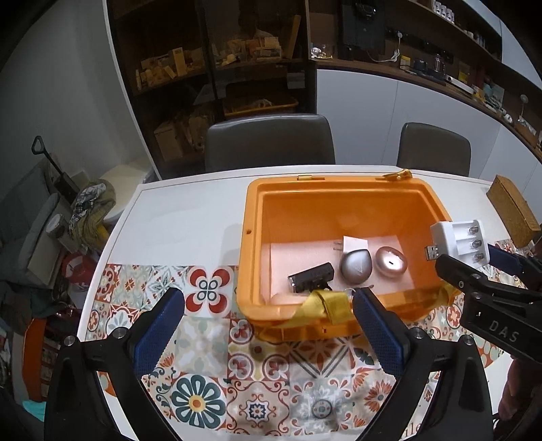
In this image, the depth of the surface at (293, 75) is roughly 1.062 m.
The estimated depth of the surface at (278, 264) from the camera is 0.354 m.
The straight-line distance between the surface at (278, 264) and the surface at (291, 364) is 0.168 m.
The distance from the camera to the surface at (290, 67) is 1.088 m.
